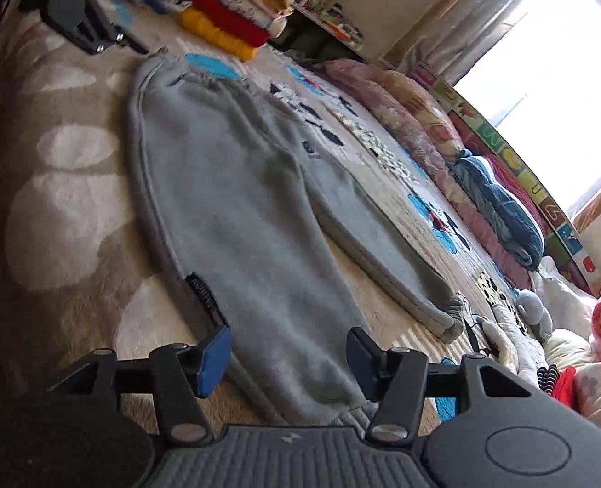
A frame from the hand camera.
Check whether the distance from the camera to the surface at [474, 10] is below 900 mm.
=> No
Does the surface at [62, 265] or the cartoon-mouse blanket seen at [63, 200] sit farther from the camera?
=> The cartoon-mouse blanket seen at [63, 200]
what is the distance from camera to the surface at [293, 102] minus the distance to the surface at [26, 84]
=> 472 mm
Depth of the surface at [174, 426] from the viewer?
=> 56 mm
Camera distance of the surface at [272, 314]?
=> 225 mm
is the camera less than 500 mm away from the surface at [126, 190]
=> Yes
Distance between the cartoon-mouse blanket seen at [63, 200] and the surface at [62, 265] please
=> 53 mm
